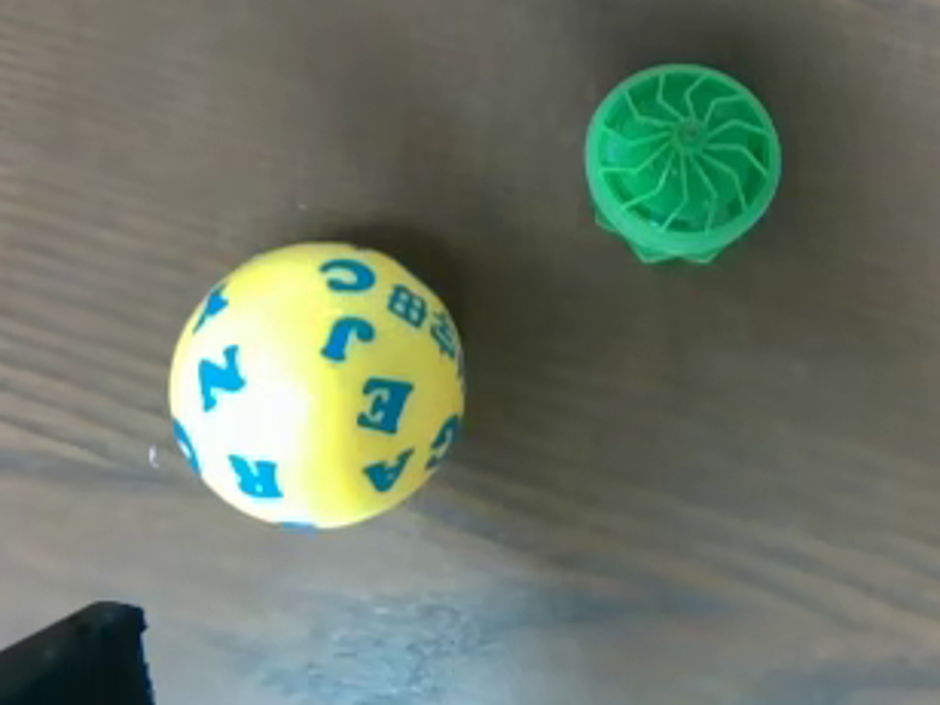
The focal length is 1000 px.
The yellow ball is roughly 6.1 cm across.
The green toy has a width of 5.0 cm.
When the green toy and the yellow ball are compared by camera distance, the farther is the green toy.
